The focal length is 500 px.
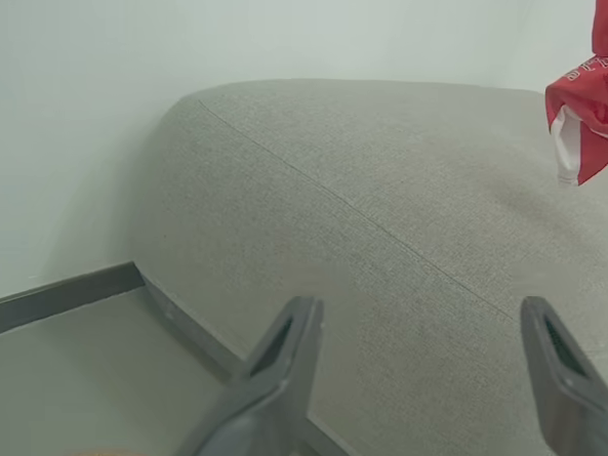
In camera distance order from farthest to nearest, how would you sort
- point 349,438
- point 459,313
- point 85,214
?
point 85,214 → point 349,438 → point 459,313

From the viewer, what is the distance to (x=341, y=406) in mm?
463

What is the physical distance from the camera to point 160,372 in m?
0.647

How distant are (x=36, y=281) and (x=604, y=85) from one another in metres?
0.641

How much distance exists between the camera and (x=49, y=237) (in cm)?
63.5

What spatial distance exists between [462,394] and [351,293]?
0.130m

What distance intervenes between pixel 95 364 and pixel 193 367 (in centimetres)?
10.9

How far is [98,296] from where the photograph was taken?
0.723 metres

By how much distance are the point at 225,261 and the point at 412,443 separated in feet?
0.847

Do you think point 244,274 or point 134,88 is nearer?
point 244,274

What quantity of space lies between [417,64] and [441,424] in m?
0.682

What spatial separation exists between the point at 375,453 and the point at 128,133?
0.451 m

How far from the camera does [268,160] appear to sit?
50.2 cm

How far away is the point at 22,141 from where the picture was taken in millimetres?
560

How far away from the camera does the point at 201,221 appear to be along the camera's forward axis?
540 mm

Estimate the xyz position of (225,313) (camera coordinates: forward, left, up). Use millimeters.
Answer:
(544, 80, -91)

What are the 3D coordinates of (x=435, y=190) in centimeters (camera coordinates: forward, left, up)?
(47.0, -12.6, 3.7)

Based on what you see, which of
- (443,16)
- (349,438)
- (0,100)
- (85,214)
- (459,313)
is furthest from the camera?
(443,16)

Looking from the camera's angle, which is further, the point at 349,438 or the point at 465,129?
the point at 465,129

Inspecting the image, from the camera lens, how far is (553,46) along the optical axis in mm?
1196

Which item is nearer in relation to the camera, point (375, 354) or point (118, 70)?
point (375, 354)

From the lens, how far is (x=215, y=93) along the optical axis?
1.919 feet

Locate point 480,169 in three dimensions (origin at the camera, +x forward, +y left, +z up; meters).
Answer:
(0.526, -0.192, 0.065)
